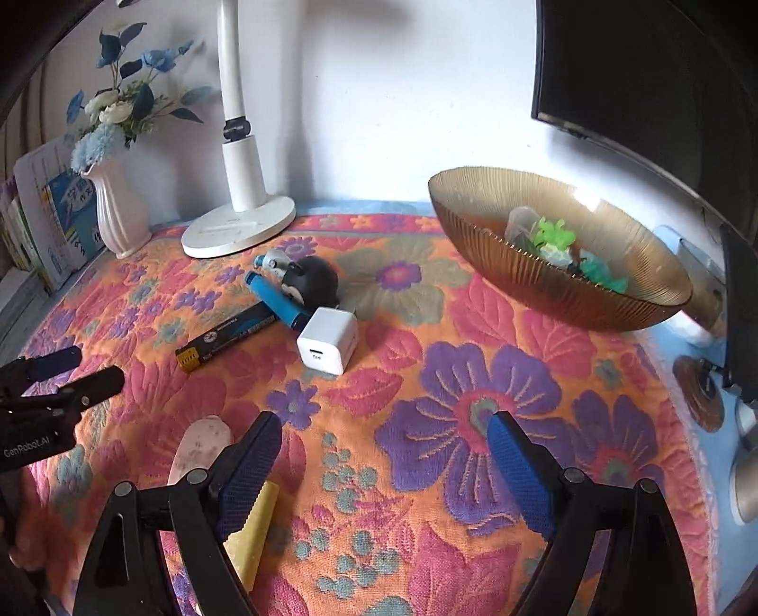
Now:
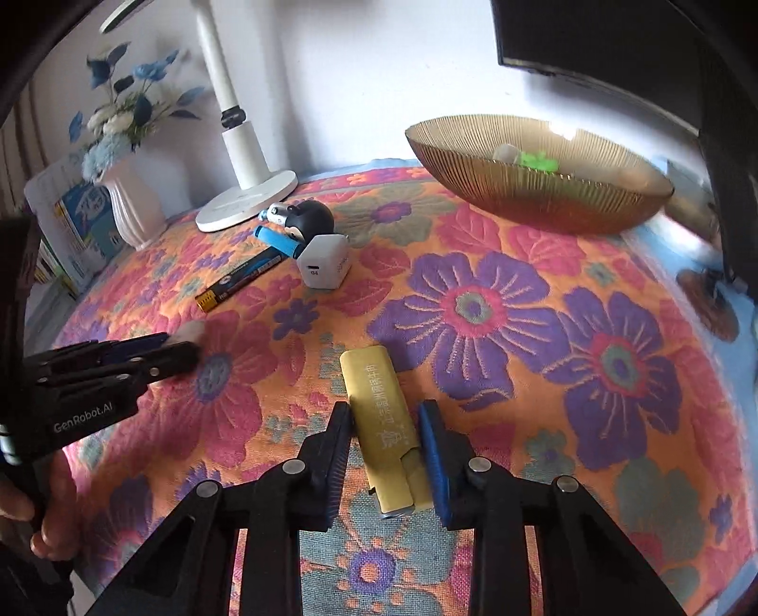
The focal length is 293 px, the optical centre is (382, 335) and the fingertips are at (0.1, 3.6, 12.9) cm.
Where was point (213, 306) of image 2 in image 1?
[196, 367]
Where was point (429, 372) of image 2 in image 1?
[441, 493]
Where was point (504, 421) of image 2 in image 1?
[508, 547]
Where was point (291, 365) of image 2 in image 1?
[290, 467]
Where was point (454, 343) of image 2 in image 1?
[466, 462]
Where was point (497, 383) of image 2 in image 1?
[505, 507]
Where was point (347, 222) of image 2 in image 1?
[350, 281]
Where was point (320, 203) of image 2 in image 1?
[323, 259]
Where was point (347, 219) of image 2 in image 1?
[349, 277]
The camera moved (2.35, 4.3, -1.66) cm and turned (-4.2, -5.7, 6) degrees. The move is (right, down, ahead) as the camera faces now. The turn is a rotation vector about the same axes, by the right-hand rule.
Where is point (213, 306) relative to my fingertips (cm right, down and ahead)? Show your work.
Same point in image 1: (196, 367)
Lens distortion: too large to triangulate
Depth ≈ 20.0 cm
Right of the camera ≈ -13.1 cm
Down from the camera ≈ -2.3 cm
From the fingertips = (right, down, depth) − fingertips = (-13.1, -2.3, 20.0) − (0.1, 3.6, 12.9) = (-13.2, -5.9, 7.1) cm
Between the fingers? no
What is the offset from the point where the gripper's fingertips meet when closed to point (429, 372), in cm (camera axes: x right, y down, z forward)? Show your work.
Same point in image 1: (441, 493)
Lens distortion: too large to triangulate
Depth ≈ 13.7 cm
Right of the camera = (x − centre x) × depth / focal length = (429 − 382) × 13.7 / 293 = 2.2 cm
Down from the camera = (y − centre y) × depth / focal length = (372 − 335) × 13.7 / 293 = 1.7 cm
From the fingertips = (right, down, depth) − fingertips = (2.2, 1.7, 13.7) − (0.1, 3.6, 12.9) = (2.1, -1.9, 0.8) cm
Between the fingers? maybe
